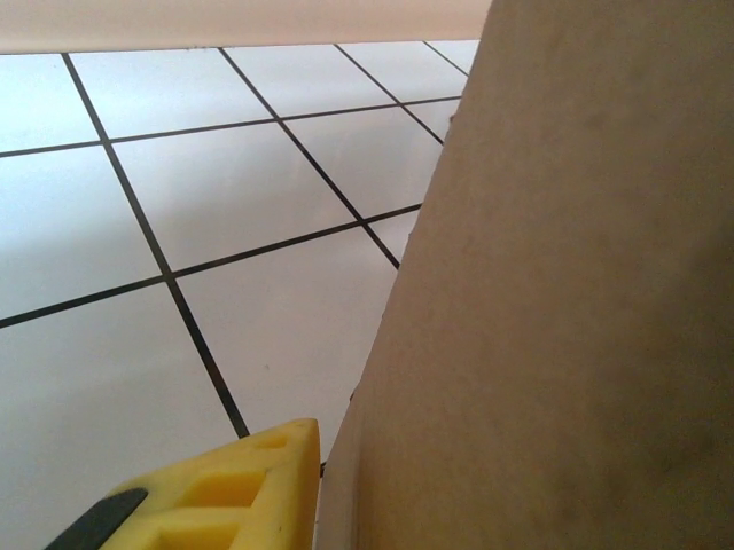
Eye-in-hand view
- How far into the scene is the cardboard seen at column 551, row 321, counting from the camera? Answer in meters. Digits only.
= 0.05
- Report the depth value at the spot at column 497, row 169. Answer in meters. Digits only.
= 0.06
- How far is the cardboard seen at column 551, row 321 from the spot at column 38, row 188? Answer in meters. Digits only.
= 0.24
- How far apart are the spot at column 497, row 169 and the spot at column 291, row 337 in real space, point to point? Answer in meters. Digits only.
= 0.14
